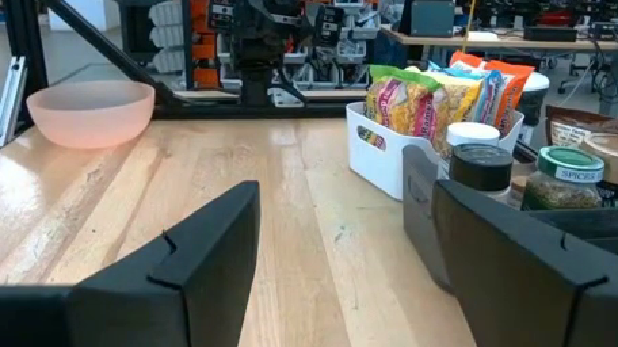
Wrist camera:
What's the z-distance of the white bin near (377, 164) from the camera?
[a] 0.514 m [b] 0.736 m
a
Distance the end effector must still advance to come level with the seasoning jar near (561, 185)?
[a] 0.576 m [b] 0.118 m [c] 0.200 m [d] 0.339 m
c
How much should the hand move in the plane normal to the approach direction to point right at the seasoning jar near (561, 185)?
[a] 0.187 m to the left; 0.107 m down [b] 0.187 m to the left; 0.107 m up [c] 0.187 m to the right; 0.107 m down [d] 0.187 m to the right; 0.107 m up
c
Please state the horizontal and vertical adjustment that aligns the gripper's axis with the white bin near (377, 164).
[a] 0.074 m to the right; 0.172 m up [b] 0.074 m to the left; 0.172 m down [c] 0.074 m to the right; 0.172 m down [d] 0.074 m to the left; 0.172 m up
c
